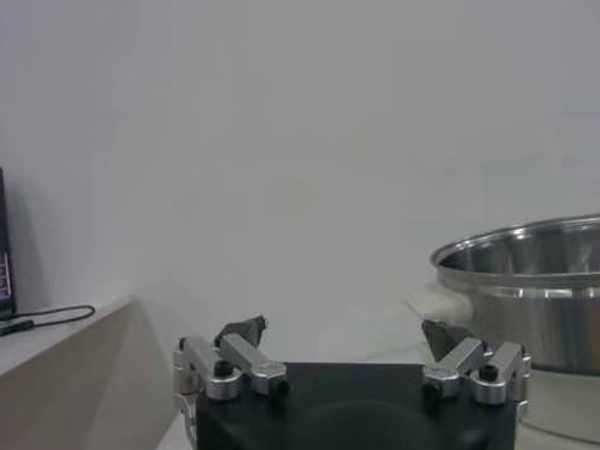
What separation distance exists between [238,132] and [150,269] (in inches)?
11.35

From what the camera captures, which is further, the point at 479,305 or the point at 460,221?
the point at 460,221

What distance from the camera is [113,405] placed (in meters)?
0.758

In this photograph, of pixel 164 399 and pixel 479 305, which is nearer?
pixel 479 305

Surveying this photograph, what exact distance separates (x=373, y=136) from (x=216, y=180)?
282 millimetres

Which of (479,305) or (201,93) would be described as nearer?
(479,305)

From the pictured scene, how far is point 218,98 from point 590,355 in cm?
63.6

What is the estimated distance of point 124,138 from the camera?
0.721m

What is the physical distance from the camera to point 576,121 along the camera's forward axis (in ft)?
2.155

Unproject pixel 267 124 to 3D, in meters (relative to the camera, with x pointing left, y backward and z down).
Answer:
(0.056, -0.699, -0.173)

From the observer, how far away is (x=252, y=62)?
0.694m

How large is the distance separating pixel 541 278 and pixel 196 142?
23.16 inches

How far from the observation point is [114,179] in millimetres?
727

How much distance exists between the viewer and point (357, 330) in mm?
718

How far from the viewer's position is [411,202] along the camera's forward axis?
68.9 cm

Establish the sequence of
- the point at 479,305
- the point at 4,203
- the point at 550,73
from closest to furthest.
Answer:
the point at 479,305 < the point at 550,73 < the point at 4,203

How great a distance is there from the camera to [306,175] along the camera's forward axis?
70.0cm

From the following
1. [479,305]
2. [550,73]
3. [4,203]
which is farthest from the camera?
[4,203]

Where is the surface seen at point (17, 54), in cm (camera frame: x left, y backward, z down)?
(48.5, -72.6, -29.3)

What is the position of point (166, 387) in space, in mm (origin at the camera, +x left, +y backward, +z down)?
(243, -751, 296)

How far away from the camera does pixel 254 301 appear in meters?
0.726

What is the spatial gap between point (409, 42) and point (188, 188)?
0.455 meters

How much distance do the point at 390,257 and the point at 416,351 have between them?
17.2 cm
